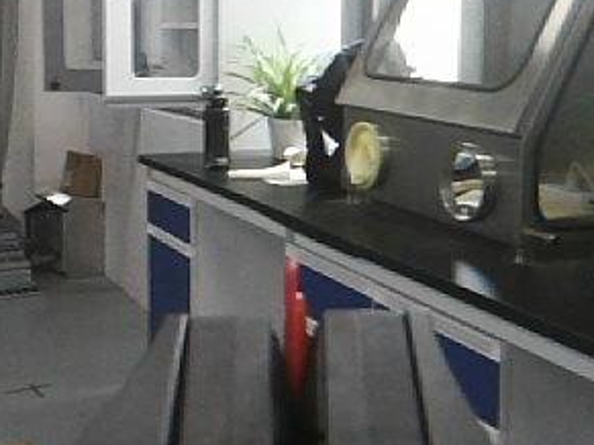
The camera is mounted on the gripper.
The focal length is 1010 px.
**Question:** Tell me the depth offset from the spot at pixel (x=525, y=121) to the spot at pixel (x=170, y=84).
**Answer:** Approximately 5 ft.

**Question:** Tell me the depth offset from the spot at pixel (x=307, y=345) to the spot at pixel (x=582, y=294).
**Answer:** Approximately 5 ft.

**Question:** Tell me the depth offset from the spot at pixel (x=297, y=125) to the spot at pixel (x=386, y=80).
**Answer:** Approximately -3 ft.

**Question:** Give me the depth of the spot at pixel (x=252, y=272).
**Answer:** Approximately 10 ft.

